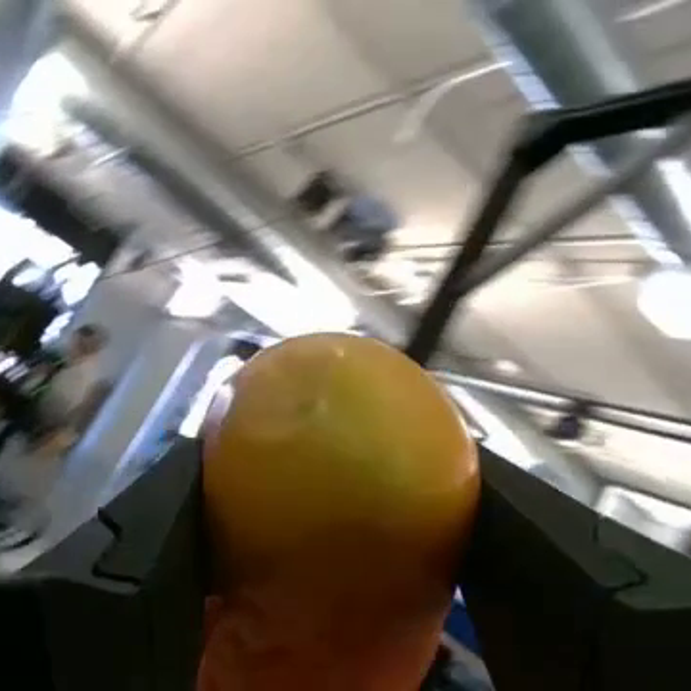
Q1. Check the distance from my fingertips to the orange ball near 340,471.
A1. approximately 3.1 cm

